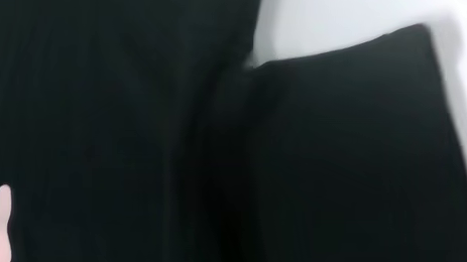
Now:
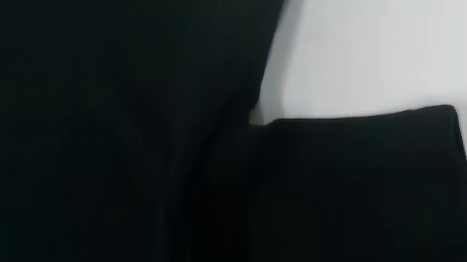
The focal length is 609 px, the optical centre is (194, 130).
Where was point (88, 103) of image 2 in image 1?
[104, 71]
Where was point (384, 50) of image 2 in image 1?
out of view
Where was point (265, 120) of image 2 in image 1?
[259, 63]
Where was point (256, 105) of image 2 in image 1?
[250, 52]
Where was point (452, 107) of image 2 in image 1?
[425, 25]
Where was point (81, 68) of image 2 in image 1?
[95, 40]
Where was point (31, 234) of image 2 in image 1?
[65, 195]
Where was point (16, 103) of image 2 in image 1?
[43, 81]
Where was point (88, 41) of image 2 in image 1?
[100, 16]
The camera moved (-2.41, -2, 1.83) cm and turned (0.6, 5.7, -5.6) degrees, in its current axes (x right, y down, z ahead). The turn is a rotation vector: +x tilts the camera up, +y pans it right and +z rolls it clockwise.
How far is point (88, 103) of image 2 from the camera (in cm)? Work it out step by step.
Same point in image 1: (104, 71)
Lens distortion: small
Without the rotation = (104, 71) rotated by (-0.6, -5.7, 5.6) degrees = (47, 65)
Shift in x = 47 - 88 = -41 px
Pixels from centre = 47 - 194 = -147 px
Depth = (focal length * move right - pixels from centre * move ahead) / shift = (609 * (-2.41) - (-147) * 1.83) / (-41) = (-1467.69 - (-269.01)) / (-41) = -1198.68 / (-41) = 29.2 cm
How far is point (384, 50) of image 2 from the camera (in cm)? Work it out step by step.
Same point in image 1: out of view, so can't triangulate
Estimated depth ≈ 23.0 cm
